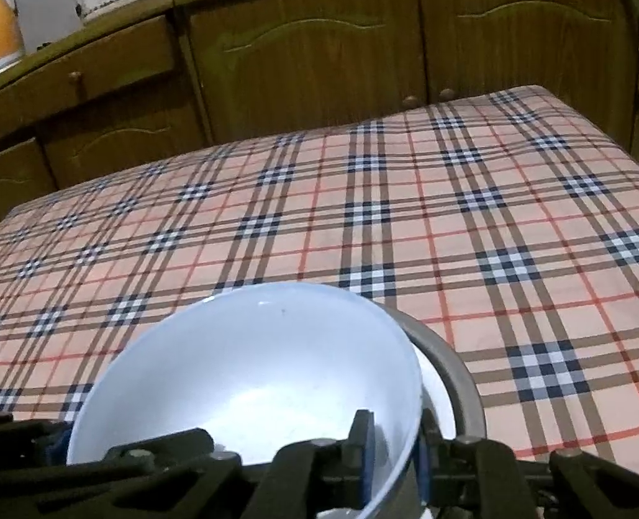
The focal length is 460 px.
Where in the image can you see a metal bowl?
(462,377)

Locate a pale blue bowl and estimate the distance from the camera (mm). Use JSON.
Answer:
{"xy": [261, 364], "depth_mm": 186}

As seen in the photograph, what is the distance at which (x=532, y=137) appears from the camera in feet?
1.54

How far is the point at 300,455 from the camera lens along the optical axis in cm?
8.6

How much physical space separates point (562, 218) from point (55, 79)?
85.3 cm

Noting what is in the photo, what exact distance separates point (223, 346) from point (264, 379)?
2.2cm

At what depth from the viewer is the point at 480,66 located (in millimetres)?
657

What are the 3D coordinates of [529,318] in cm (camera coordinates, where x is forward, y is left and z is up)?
(25.9, -12.7, -3.5)

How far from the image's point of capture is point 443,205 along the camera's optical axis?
39.4 centimetres

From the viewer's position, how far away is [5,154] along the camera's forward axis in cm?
83.1

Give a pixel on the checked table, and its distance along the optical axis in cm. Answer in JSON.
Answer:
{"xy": [510, 221], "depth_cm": 34.9}

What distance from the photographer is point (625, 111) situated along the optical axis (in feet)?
2.12

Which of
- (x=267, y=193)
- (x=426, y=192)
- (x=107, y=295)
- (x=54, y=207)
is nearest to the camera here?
(x=107, y=295)

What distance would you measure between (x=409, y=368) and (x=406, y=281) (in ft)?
0.64

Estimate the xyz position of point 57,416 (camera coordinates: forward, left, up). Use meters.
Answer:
(0.278, 0.191, -0.104)

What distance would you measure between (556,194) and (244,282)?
27.4 centimetres

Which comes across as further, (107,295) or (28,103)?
(28,103)

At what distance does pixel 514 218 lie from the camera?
13.85 inches

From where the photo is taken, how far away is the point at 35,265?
1.578 ft

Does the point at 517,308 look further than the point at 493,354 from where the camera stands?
Yes
